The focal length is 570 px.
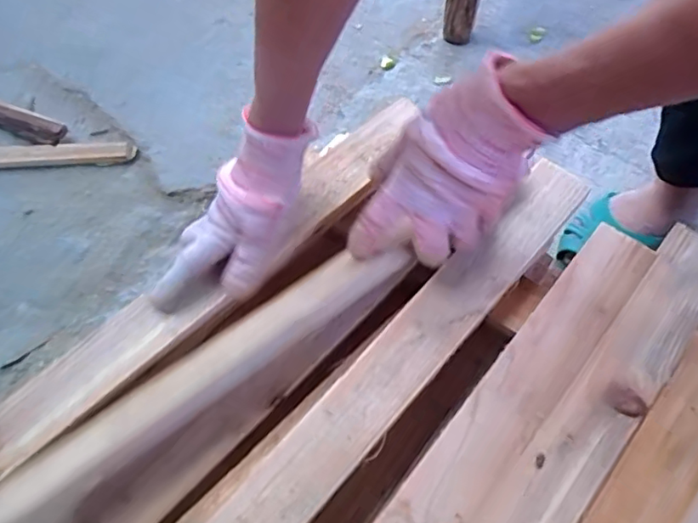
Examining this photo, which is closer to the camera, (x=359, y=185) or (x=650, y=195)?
(x=359, y=185)

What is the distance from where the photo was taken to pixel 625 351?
0.445 meters

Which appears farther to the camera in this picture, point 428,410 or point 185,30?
point 185,30

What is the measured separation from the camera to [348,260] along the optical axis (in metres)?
0.472

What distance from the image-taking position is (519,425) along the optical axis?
42.1cm

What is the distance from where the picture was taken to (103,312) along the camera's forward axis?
0.731 meters

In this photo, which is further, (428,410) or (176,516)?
(428,410)

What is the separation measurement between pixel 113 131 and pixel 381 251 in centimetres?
59.6

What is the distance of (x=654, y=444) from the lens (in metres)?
0.412

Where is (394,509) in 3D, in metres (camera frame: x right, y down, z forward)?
(0.032, 0.174, 0.400)

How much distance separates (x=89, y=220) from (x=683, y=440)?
2.410ft

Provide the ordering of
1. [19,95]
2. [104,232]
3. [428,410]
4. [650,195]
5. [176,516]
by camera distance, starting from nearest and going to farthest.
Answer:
[176,516] < [428,410] < [650,195] < [104,232] < [19,95]

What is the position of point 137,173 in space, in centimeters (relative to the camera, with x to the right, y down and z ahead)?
(-30.7, -12.7, 82.4)

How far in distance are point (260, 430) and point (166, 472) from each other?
0.249 ft

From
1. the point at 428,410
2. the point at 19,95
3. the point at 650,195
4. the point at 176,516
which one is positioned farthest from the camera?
the point at 19,95

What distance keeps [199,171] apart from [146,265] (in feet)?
0.522

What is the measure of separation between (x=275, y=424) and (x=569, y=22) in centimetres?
79.4

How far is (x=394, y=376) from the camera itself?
1.452 feet

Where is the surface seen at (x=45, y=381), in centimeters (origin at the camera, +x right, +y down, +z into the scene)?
(-23.7, 9.4, 44.3)

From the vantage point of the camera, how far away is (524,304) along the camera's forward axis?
0.492 m

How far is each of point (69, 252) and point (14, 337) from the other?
5.10 inches

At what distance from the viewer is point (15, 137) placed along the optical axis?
842 millimetres

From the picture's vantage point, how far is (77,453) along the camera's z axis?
407 millimetres
